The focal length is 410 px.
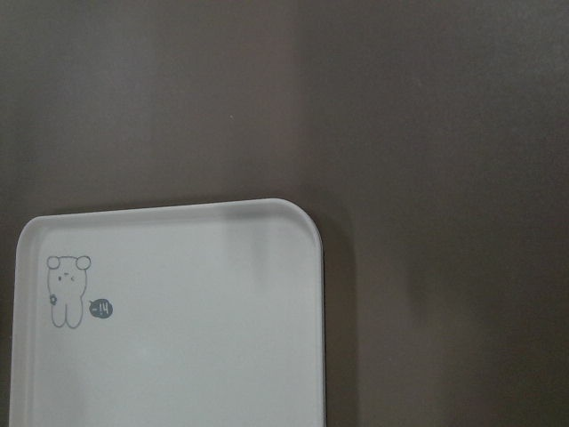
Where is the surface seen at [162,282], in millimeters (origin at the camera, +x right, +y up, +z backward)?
(-94, -54, -314)

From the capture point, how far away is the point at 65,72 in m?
0.393

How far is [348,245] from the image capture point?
0.250 meters

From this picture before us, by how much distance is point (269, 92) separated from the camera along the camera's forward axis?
28.5cm

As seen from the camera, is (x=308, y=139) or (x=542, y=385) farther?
(x=308, y=139)

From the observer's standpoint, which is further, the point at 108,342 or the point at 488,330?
the point at 108,342

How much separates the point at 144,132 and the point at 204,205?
0.329ft

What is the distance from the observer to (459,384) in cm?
21.6

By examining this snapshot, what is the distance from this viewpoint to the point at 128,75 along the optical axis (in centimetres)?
35.2

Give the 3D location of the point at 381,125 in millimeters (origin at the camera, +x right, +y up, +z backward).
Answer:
(58, 52, -247)

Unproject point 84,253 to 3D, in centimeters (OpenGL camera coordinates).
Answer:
(-17.5, -3.6, -35.7)

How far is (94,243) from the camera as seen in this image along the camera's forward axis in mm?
352

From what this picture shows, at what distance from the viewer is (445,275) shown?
22.4 centimetres

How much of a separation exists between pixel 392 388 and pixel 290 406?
0.067 m

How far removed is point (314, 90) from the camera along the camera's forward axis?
0.269 meters

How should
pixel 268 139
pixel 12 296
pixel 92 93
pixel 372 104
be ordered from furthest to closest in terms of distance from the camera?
pixel 12 296, pixel 92 93, pixel 268 139, pixel 372 104

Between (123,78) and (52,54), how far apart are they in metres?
0.112

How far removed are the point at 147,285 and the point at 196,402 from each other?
95mm

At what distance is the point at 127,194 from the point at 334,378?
0.218m

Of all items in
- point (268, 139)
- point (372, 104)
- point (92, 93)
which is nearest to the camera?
point (372, 104)

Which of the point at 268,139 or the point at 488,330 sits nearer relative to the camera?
the point at 488,330

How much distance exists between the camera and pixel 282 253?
26.8cm

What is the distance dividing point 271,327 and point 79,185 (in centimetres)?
22.6
